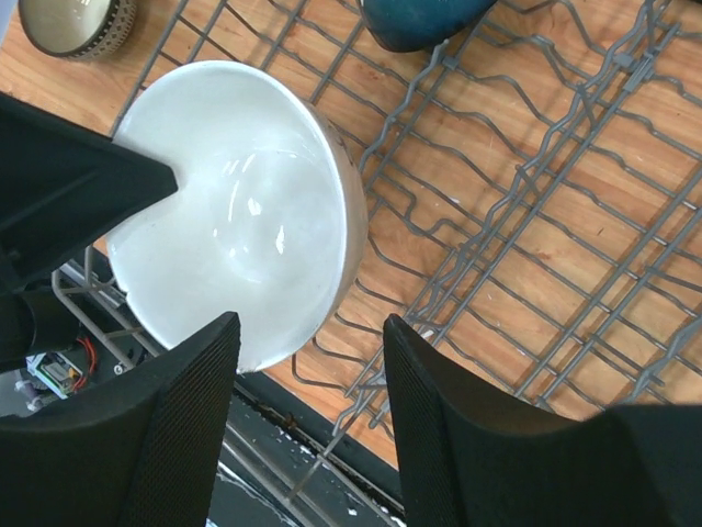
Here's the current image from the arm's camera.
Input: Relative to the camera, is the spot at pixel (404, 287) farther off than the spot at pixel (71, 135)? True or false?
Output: true
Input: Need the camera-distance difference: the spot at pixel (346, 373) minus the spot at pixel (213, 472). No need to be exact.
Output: 0.28 m more distance.
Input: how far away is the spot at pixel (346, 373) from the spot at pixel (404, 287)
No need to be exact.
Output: Around 0.09 m, point to point.
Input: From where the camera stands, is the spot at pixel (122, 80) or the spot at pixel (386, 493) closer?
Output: The spot at pixel (386, 493), I think.
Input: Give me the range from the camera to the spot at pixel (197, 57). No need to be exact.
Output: The spot at pixel (197, 57) sits about 0.43 m away.
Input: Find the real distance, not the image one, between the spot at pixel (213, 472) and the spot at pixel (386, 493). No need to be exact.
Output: I get 0.31 m.
